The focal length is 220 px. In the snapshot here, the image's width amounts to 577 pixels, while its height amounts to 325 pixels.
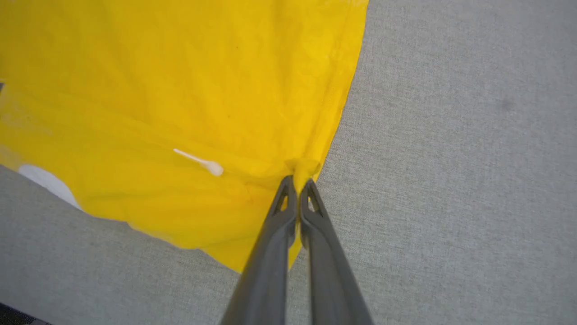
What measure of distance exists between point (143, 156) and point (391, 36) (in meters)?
0.223

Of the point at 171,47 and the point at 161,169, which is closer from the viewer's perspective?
the point at 161,169

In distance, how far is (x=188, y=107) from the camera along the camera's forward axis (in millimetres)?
168

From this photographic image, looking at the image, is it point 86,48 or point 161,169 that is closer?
point 161,169

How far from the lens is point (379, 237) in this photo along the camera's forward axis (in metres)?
0.154

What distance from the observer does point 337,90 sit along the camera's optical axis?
0.169 m

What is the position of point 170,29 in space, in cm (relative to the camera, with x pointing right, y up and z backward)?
(-9.9, 11.2, -18.3)

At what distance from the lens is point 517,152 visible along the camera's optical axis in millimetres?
172

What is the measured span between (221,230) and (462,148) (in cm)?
18.9

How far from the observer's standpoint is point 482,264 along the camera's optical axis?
153 mm

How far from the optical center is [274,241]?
0.225 ft

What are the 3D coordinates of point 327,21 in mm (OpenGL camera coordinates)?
(32, 116, -181)

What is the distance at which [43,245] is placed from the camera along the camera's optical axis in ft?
0.510

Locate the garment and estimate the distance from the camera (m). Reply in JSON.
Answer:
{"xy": [180, 90], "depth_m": 0.171}

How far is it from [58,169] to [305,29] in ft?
0.700

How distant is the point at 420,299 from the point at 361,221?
2.59 inches

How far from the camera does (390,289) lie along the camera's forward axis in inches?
5.87
